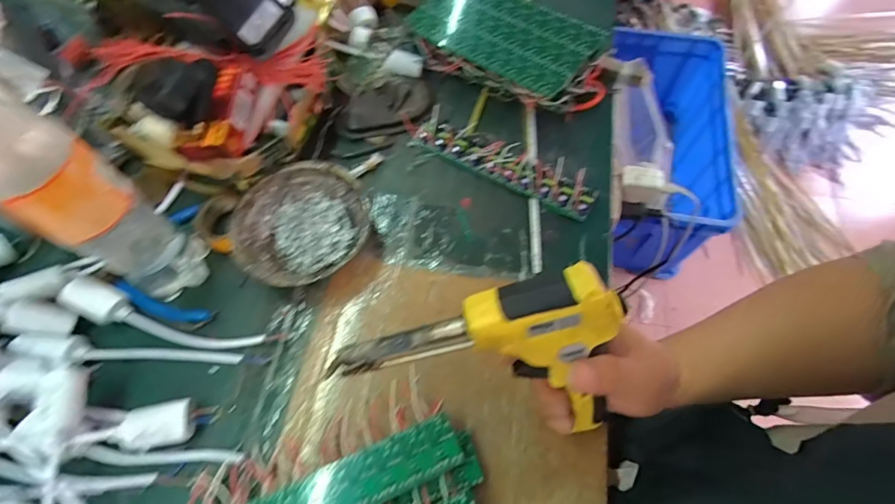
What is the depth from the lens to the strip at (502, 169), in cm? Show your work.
Edges: (422, 123), (595, 202)
True size across the view ~ 19.9 cm
Apparent size = sqrt((595 - 422)**2 + (202 - 123)**2) = 190 px
Focal length ~ 430 px
Depth = focal length * true size / apparent size = 430 * 19.9 / 190 = 45.0 cm
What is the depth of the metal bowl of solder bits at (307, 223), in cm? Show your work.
Edges: (227, 224), (370, 224)
True size across the view ~ 13.6 cm
Apparent size = 370 - 227 = 143 px
Depth = focal length * true size / apparent size = 430 * 13.6 / 143 = 40.9 cm
